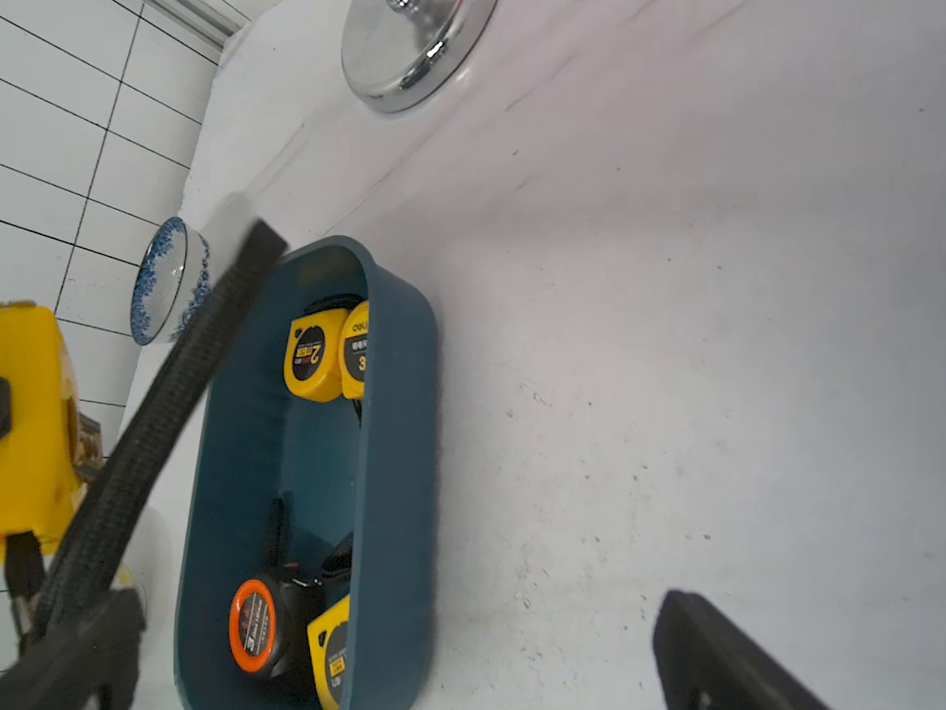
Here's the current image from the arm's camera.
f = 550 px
**Check the distance from my fingertips to the dark teal storage box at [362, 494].
A. 15.3 cm
B. 32.2 cm**
A.

